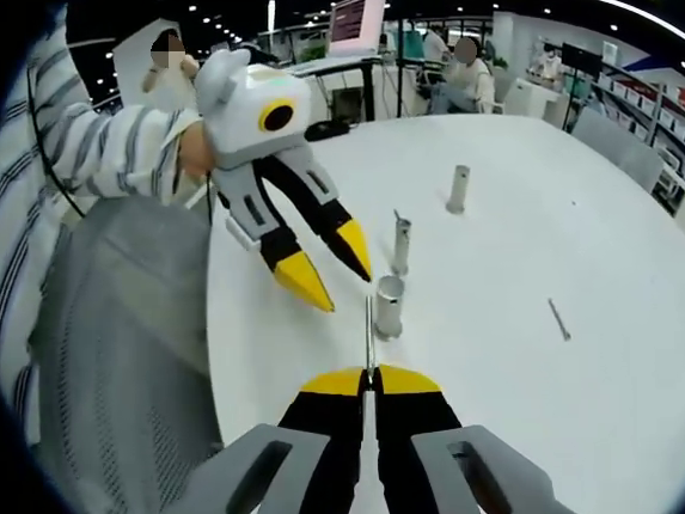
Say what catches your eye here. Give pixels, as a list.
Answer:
- grey mesh chair (124, 359)

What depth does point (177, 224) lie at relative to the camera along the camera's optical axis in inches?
11.83

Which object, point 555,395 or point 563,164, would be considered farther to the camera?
point 563,164

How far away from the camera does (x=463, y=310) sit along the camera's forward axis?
0.708 feet

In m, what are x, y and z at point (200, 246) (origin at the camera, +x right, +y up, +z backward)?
(-0.202, 0.014, -0.319)

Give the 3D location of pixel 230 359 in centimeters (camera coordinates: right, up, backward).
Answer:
(-10.7, -9.5, -20.7)

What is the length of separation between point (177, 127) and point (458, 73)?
2.353m

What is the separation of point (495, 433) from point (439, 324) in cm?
11.2

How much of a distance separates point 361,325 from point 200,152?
0.683 feet

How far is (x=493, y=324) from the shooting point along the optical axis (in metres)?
0.200

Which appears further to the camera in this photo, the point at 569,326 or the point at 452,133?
the point at 452,133

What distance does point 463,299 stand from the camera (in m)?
0.224

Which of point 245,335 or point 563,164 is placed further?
point 563,164

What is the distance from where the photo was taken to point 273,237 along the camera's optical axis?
168 millimetres

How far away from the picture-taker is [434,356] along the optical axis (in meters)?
0.190

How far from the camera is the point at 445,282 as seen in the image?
0.787ft

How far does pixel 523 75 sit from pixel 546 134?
4667 mm

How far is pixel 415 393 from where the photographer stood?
3.19 inches
